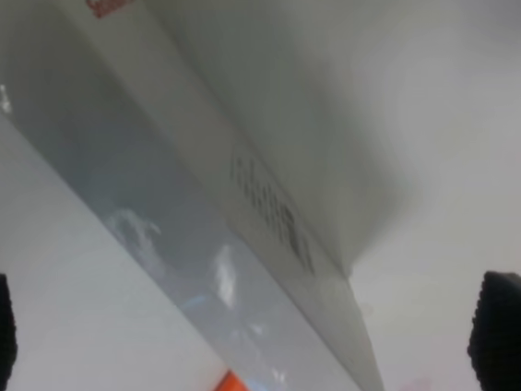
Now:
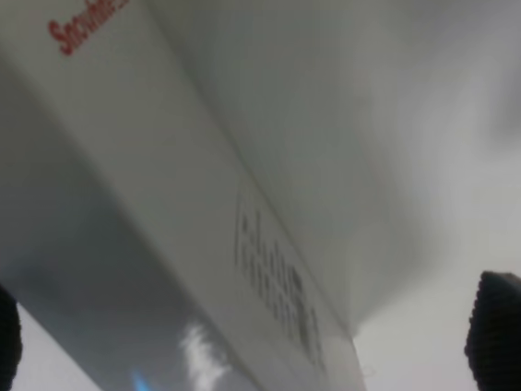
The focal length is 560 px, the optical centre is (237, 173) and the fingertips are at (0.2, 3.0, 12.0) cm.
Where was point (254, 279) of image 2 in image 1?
[249, 198]
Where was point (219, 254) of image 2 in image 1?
[217, 170]
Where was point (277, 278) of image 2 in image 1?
[269, 204]
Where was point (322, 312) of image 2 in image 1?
[315, 248]
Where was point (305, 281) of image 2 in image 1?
[297, 218]
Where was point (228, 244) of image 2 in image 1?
[225, 169]
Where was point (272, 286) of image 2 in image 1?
[264, 205]
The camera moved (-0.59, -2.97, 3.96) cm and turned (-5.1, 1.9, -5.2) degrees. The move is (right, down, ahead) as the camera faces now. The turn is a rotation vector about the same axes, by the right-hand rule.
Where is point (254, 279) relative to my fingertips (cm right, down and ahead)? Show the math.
In image 1: (249, 198)
Lens distortion: small
Corrected for the turn = (249, 198) rotated by (5.1, -1.9, 5.2) degrees = (230, 148)
Parallax in y = 148 - 279 = -131 px
Pixels from centre = 148 - 173 = -25 px
Depth = (focal length × move down - pixels from centre × move ahead) / parallax = (560 × (-2.97) - (-25) × 3.96) / (-131) = (-1663.2 - (-99)) / (-131) = -1564.2 / (-131) = 11.9 cm
Right of the camera = (x - centre x) × depth / focal length = (254 - 237) × 11.9 / 560 = 0.4 cm
Down from the camera = (y - centre y) × depth / focal length = (279 - 173) × 11.9 / 560 = 2.3 cm
Offset = (right, down, depth) - fingertips = (0.4, 2.3, 11.9) - (0.2, 3.0, 12.0) = (0.2, -0.7, -0.1) cm
Is that point where the fingertips would close? yes
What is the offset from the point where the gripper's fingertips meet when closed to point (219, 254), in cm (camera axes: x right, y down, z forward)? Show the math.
In image 1: (217, 170)
Lens distortion: small
Corrected for the turn = (217, 170) rotated by (5.1, -1.9, 5.2) degrees = (201, 117)
Parallax in y = 117 - 254 = -137 px
Pixels from centre = 117 - 173 = -56 px
Depth = (focal length × move down - pixels from centre × move ahead) / parallax = (560 × (-2.97) - (-56) × 3.96) / (-137) = (-1663.2 - (-221.76)) / (-137) = -1441.44 / (-137) = 10.5 cm
Right of the camera = (x - centre x) × depth / focal length = (219 - 237) × 10.5 / 560 = -0.3 cm
Down from the camera = (y - centre y) × depth / focal length = (254 - 173) × 10.5 / 560 = 1.5 cm
Offset = (right, down, depth) - fingertips = (-0.3, 1.5, 10.5) - (0.2, 3.0, 12.0) = (-0.5, -1.5, -1.5) cm
Is that point where the fingertips would close? no
